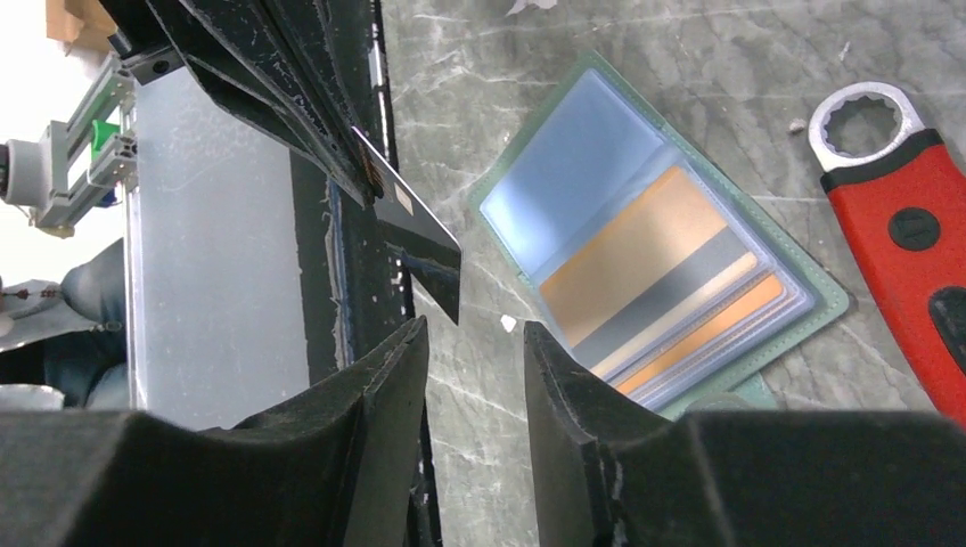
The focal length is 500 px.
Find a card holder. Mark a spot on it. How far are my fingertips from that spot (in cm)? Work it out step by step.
Where the fingertips would meet: at (472, 333), depth ≈ 14.9 cm
Card holder: at (592, 194), depth ≈ 23.0 cm
Forward = object depth - fingertip depth = 23.0 - 14.9 = 8.1 cm
Right of the fingertips ≈ 5.3 cm
Down from the fingertips ≈ -5.4 cm
Total distance = √(forward² + right² + down²) = √(8.1² + 5.3² + (-5.4)²) = 11.1 cm
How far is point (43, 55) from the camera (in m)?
2.194
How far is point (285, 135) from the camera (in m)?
0.191
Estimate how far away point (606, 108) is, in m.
0.224
